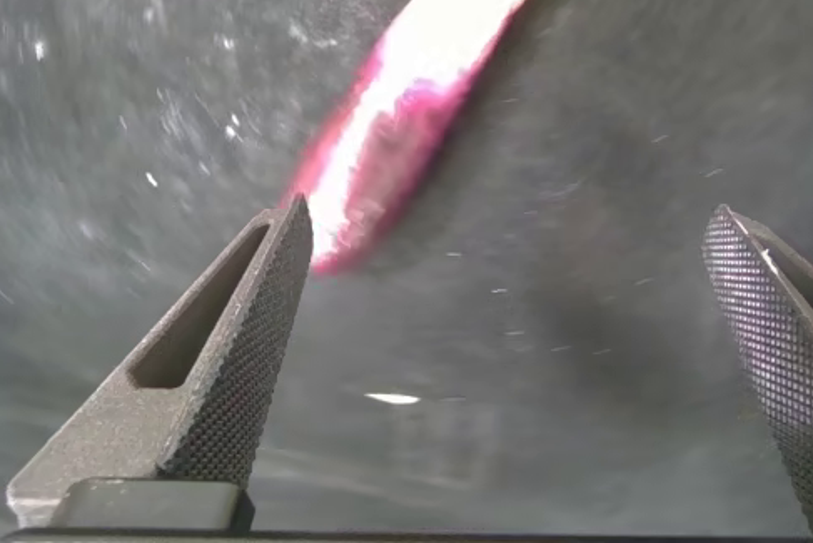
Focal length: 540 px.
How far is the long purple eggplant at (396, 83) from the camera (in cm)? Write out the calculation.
Real size ~ 3.6 cm
Opposite edges: (365, 63), (451, 118)
Size in the image = sqrt((451 - 365)**2 + (118 - 63)**2) = 102 px
Depth = focal length * real size / size in the image = 540 * 3.6 / 102 = 19.1 cm
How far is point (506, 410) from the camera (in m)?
0.26
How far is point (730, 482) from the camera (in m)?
0.25
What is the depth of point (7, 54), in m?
0.25
